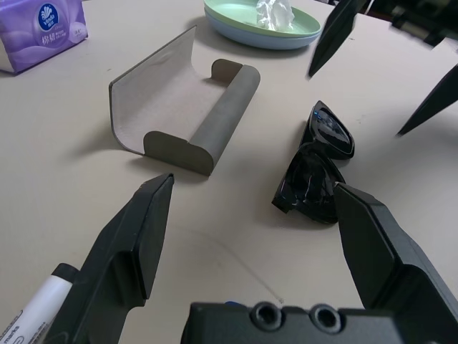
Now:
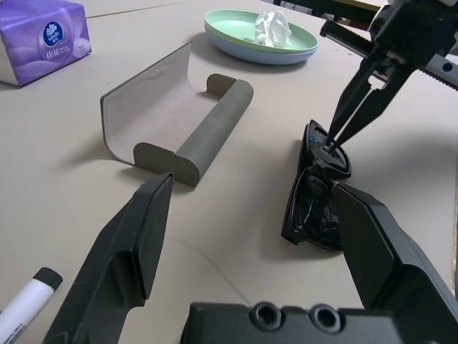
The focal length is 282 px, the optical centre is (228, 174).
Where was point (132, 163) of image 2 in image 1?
[142, 152]
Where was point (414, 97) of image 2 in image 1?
[418, 81]
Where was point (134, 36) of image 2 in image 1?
[131, 21]
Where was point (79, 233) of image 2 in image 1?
[92, 226]
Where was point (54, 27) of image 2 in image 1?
[49, 10]
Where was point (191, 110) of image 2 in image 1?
[197, 96]
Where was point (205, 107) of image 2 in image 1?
[211, 93]
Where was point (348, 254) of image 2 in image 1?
on the gripper
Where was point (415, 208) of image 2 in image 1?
[428, 194]
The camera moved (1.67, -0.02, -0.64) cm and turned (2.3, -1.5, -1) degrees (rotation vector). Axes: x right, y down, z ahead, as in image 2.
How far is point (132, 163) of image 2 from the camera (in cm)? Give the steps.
Same point in image 1: (142, 152)
Lens distortion: small
Corrected for the turn = (142, 152) rotated by (-2.3, 1.5, 1) degrees = (150, 162)
Parallax in x = 150 − 132 = 18 px
Pixels from centre = 150 − 228 = -78 px
Depth = (focal length × move right − pixels from centre × move ahead) / parallax = (282 × 1.67 − (-78) × (-0.64)) / 18 = (470.94 − 49.92) / 18 = 421.02 / 18 = 23.4 cm
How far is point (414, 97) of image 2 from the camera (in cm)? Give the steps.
Same point in image 1: (418, 81)
Lens distortion: small
Corrected for the turn = (418, 81) rotated by (-2.3, 1.5, 1) degrees = (428, 95)
Parallax in x = 428 − 414 = 14 px
Pixels from centre = 428 − 228 = 200 px
Depth = (focal length × move right − pixels from centre × move ahead) / parallax = (282 × 1.67 − 200 × (-0.64)) / 14 = (470.94 − (-128)) / 14 = 598.94 / 14 = 42.8 cm
